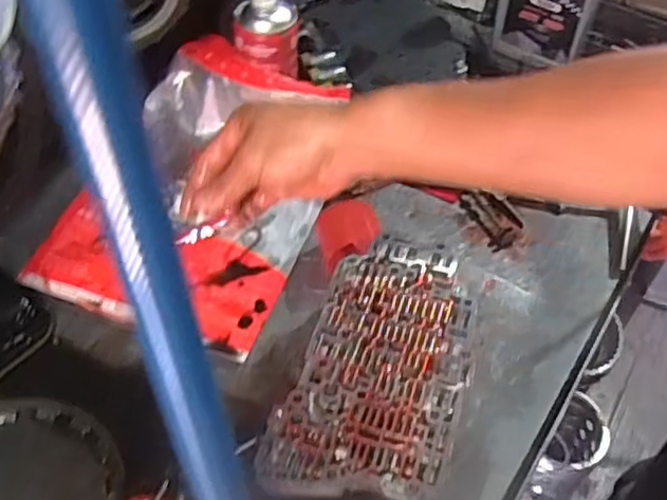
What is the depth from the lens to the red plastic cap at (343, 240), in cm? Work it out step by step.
Opposite edges: (318, 246), (375, 210)
Physical size across the line of sight ~ 6.7 cm
Size in pixels = sqrt((375 - 318)**2 + (246 - 210)**2) = 67 px
Focal length ~ 680 px
Depth = focal length * physical size / size in pixels = 680 * 6.7 / 67 = 68.0 cm
